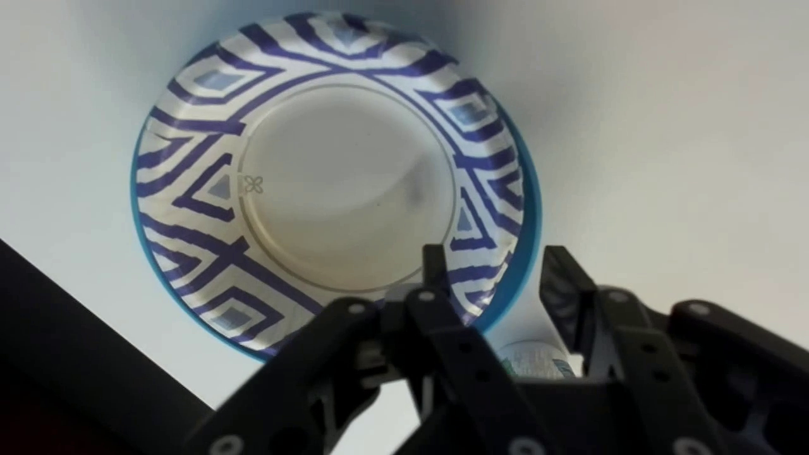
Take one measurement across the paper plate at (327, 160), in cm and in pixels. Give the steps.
Real span ≈ 14.9 cm
Opposite edges: (134, 210), (515, 147)
Span in the image = sqrt((515 - 134)^2 + (210 - 147)^2) = 386 px
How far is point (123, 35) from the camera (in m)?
0.222
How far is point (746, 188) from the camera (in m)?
0.259
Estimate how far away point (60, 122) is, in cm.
24.5
